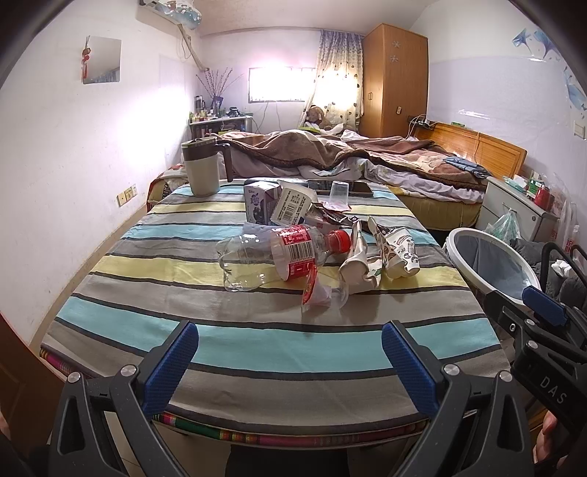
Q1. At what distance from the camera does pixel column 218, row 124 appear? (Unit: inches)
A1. About 89.3in

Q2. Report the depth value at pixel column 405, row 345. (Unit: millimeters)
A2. About 84mm

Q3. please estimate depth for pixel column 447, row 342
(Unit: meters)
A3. About 0.182m

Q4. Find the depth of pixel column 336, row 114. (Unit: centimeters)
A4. About 246.7cm

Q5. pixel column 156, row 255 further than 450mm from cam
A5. Nope

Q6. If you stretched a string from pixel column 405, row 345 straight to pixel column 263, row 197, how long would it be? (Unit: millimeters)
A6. About 286mm

